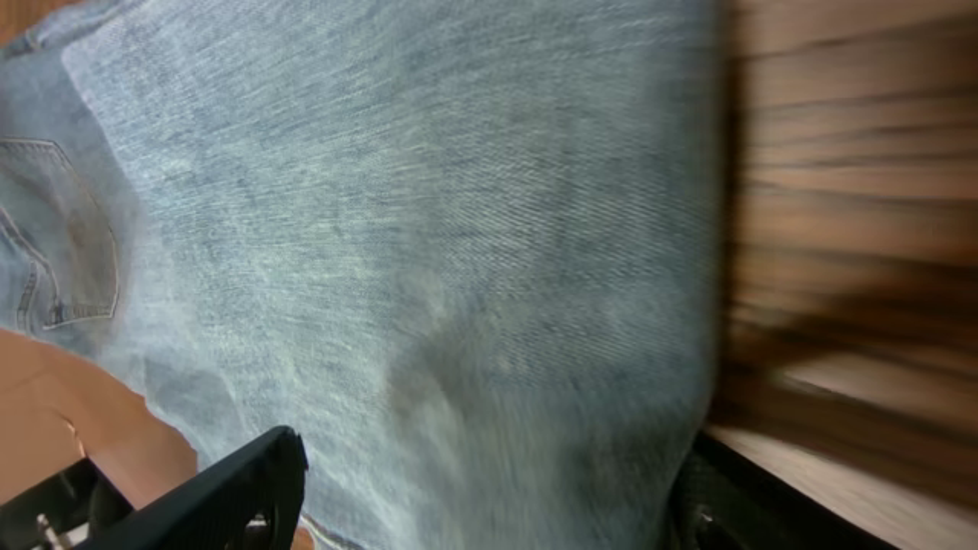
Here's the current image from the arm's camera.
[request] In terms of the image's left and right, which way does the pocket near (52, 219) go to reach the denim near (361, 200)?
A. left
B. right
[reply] B
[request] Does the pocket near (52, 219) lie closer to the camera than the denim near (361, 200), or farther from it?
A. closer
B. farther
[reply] B
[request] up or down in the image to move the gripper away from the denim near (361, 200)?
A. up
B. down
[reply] B
